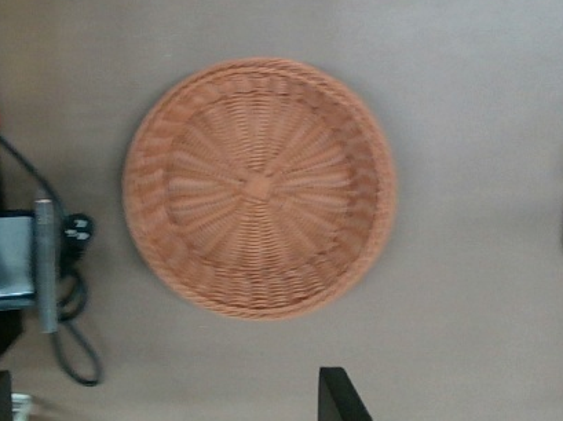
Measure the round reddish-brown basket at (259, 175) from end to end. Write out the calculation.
Real size ≈ 29.3 cm
Edges: (124, 188), (395, 188)
Size in pixels = 395 − 124 = 271 px
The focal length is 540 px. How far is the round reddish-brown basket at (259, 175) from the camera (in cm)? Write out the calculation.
Depth = focal length × real size / size in pixels = 540 × 29.3 / 271 = 58.4 cm
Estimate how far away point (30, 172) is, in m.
0.633
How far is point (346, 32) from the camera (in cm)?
59.6
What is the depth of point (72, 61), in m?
0.613
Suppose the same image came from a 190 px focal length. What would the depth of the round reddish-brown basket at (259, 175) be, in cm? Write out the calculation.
Depth = focal length × real size / size in pixels = 190 × 29.3 / 271 = 20.5 cm
